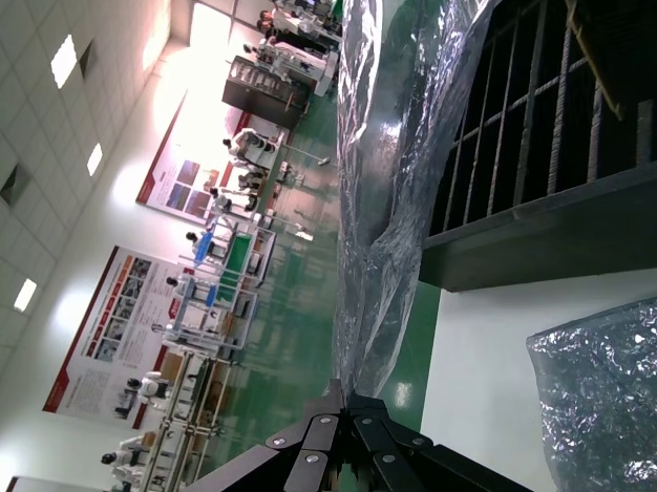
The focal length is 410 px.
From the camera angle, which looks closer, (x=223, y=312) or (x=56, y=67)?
(x=56, y=67)

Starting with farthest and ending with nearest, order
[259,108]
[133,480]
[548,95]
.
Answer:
[259,108] → [133,480] → [548,95]

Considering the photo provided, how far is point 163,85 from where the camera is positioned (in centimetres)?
727.7

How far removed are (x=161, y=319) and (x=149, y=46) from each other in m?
4.573

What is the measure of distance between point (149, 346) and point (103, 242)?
182.6cm

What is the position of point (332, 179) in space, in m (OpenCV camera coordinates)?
(0.043, -0.754, 4.705)

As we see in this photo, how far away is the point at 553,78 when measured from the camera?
1.381ft

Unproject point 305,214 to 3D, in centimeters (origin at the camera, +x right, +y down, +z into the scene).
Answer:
(-29.2, -40.9, 536.8)

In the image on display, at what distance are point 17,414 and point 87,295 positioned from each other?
1.832 meters

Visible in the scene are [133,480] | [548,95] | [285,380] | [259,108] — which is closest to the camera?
[548,95]

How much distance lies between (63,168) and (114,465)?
4.154 metres

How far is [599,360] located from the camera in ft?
1.239

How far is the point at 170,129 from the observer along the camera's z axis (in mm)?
7200

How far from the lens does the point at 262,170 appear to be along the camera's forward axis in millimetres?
4820

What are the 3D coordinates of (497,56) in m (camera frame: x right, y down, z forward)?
(0.217, -0.243, 0.522)

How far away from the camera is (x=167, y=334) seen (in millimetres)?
6114

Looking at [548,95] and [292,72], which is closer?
[548,95]

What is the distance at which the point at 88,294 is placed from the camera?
6352mm

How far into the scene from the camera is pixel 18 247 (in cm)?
514.7

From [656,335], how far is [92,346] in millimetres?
7184

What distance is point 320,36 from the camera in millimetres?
6033

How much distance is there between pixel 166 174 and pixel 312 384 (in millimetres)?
5148

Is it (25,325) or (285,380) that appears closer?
(285,380)
